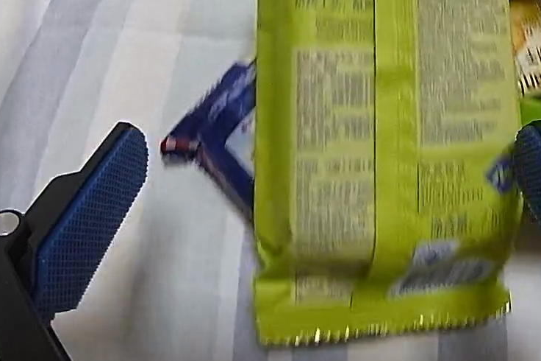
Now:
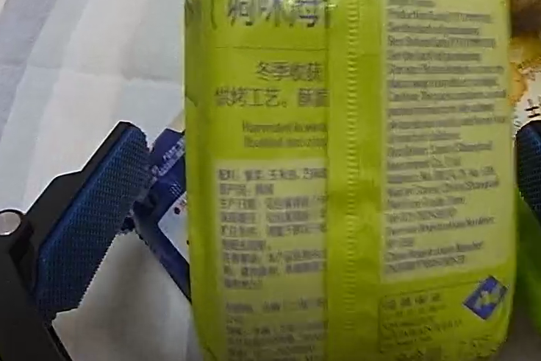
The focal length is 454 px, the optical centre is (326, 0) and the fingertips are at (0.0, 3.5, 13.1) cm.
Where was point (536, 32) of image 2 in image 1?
[533, 1]
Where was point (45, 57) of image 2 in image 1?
[107, 17]
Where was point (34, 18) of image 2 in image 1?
out of view
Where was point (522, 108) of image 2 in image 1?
[523, 56]
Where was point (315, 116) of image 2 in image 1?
[365, 47]
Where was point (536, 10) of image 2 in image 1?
out of view
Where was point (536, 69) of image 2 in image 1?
[533, 26]
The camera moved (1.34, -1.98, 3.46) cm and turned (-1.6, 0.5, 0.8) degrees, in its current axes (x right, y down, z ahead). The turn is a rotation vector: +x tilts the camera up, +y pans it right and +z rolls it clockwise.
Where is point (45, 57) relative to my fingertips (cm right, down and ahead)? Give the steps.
Match in image 1: (107, 17)
Lens distortion: too large to triangulate
Estimated depth ≈ 16.8 cm
Right of the camera ≈ -12.2 cm
Down from the camera ≈ 2.5 cm
From the fingertips = (right, down, depth) − fingertips = (-12.2, 2.5, 16.8) − (0.0, 3.5, 13.1) = (-12.2, -1.0, 3.7) cm
Would closing now pinch that exact spot? no
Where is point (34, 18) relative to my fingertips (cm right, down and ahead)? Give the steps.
Match in image 1: out of view, so can't triangulate
Estimated depth ≈ 18.1 cm
Right of the camera ≈ -13.7 cm
Down from the camera ≈ 0.9 cm
From the fingertips = (right, down, depth) − fingertips = (-13.7, 0.9, 18.1) − (0.0, 3.5, 13.1) = (-13.7, -2.6, 5.0) cm
Would closing now pinch that exact spot? no
